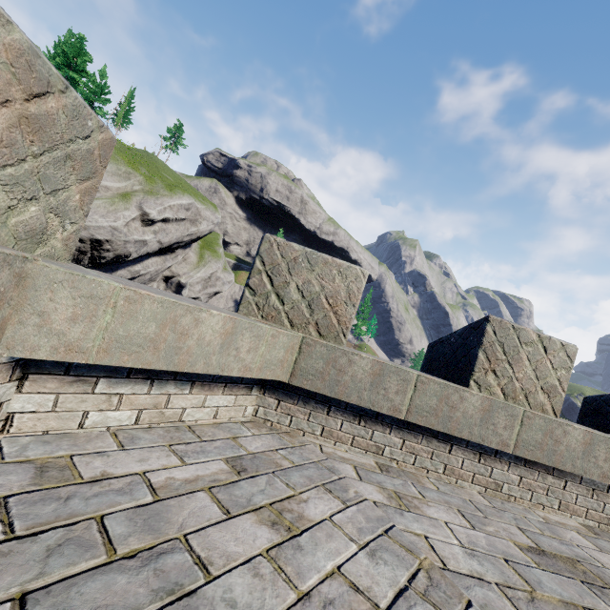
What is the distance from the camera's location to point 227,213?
240 feet

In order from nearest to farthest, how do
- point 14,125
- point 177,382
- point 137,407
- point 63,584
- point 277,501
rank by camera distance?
point 63,584 < point 14,125 < point 277,501 < point 137,407 < point 177,382

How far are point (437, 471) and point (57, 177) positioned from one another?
4346 millimetres

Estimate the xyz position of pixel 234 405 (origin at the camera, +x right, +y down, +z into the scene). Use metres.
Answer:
(-0.71, 1.02, 3.09)

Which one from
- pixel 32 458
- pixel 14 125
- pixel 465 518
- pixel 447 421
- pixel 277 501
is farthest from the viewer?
pixel 447 421

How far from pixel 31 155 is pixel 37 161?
5cm

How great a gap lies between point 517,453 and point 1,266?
15.5ft

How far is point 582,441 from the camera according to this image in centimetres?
357

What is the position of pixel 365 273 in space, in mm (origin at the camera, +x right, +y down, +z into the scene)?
(735, -388, 3705)

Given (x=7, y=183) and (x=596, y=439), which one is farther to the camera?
(x=596, y=439)

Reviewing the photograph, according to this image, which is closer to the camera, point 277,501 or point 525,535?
point 277,501

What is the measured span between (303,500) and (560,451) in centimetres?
331

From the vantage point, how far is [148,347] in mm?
2049

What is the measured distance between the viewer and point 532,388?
3.91 metres

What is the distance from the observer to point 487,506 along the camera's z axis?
10.1ft

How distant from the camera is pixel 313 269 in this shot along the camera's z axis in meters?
3.63

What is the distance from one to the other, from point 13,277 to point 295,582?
1.97 m

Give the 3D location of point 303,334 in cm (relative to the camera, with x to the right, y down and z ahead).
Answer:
(-2, 34, 360)

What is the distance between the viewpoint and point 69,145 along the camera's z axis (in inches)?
72.9

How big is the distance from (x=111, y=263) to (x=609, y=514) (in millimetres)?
36950

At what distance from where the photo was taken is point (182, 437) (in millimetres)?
2404

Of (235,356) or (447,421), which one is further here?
(447,421)

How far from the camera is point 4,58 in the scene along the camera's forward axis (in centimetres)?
136
